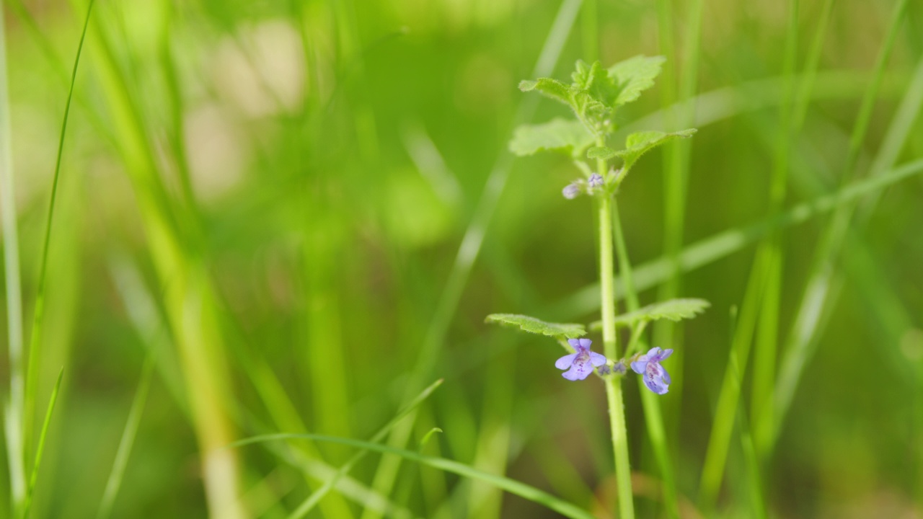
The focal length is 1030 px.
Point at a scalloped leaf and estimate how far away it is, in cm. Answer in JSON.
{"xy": [660, 312], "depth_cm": 22.9}
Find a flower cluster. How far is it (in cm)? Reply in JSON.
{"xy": [598, 360], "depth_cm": 21.2}
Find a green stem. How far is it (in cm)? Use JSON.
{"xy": [612, 355], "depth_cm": 22.8}
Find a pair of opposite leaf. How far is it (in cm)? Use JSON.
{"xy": [598, 361], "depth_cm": 21.2}
